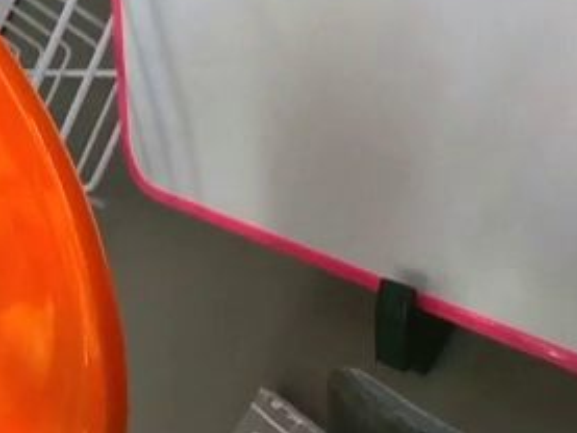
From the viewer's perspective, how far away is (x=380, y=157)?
27.8 centimetres

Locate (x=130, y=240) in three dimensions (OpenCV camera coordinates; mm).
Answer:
(-79, 12, 404)

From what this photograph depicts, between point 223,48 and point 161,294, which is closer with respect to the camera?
point 223,48

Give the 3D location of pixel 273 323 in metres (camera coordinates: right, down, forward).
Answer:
(-0.007, 0.044, 0.337)

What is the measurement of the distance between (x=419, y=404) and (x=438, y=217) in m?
0.07

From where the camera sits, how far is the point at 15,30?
21.43 inches

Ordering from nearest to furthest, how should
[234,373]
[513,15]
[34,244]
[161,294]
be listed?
[34,244] < [513,15] < [234,373] < [161,294]

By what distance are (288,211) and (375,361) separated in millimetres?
64

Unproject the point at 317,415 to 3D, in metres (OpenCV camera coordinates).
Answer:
(0.011, 0.075, 0.310)

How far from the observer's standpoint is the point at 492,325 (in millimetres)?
262

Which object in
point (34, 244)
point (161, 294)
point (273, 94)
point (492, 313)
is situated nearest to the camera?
point (34, 244)

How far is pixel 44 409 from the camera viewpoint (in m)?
0.16

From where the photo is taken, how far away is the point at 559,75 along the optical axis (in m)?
0.23

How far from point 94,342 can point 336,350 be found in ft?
0.65

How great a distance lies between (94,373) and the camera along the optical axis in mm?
132

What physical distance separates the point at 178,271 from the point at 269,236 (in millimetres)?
69

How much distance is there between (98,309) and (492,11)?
15.8cm

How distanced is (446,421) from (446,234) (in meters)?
0.07

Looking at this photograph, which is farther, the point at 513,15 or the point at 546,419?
the point at 546,419

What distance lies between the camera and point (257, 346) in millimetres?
337

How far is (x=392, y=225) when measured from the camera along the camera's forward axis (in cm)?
28.1

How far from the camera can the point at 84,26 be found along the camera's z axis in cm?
49.4
